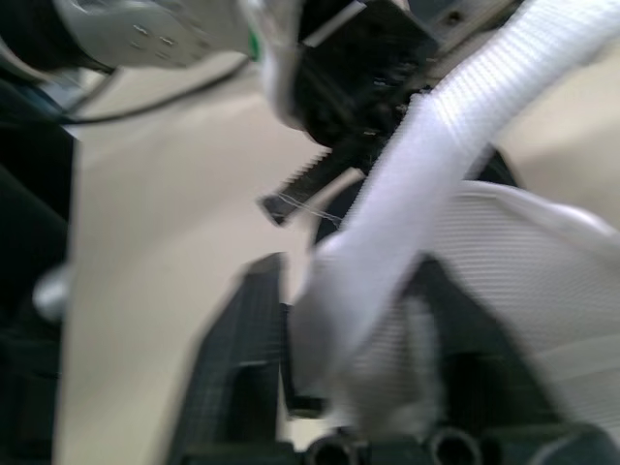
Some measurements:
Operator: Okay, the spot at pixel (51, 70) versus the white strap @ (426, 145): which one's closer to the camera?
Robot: Looks like the white strap @ (426, 145).
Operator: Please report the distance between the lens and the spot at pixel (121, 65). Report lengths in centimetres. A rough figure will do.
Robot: Its depth is about 18 centimetres.
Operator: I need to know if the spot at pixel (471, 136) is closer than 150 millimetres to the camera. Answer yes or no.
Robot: yes
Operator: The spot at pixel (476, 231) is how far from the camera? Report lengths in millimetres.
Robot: Estimated at 103 millimetres.
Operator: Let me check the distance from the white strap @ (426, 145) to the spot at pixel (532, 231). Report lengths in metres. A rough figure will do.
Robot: Close to 0.06 metres.
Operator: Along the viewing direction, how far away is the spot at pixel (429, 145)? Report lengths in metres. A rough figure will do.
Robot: I'd estimate 0.07 metres.
